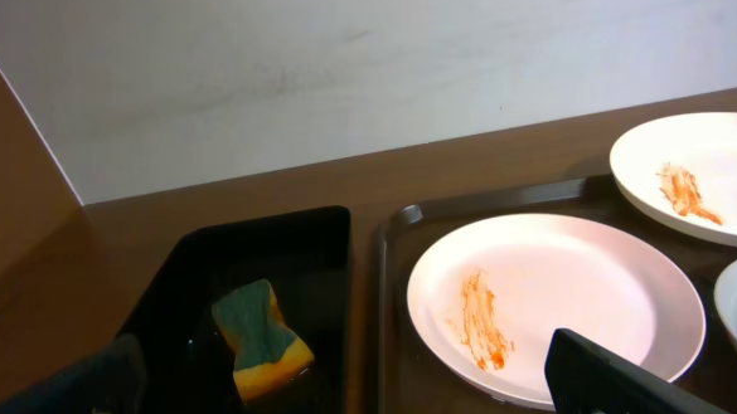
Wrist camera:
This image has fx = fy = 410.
- Suppose the sponge was the goal and the gripper had been traveling to the right as the camera sees it. Has it overshot or stopped short?
= overshot
- To centre the dirty plate @ (551, 269) in the photo, should the dirty plate @ (551, 269) be slid left or right, as seen from the camera?
= left
- Which direction, right or left, would a camera pan that heads away from the dirty plate @ (551, 269)?
= left
- Holding the sponge still, which way must the gripper be shifted, left or right as the camera sees it, to end up at the sponge?
= left
